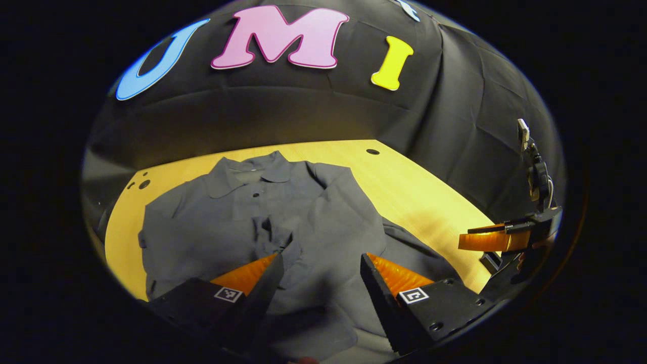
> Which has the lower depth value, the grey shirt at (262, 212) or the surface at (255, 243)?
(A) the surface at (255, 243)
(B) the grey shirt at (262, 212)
(A)
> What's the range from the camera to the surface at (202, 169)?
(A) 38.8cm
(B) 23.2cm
(A)
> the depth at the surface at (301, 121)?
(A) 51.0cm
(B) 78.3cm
(A)
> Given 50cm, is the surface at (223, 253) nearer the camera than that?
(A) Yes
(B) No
(A)
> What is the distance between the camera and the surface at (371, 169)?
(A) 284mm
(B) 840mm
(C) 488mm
(C)
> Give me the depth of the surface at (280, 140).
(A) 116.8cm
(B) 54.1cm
(B)
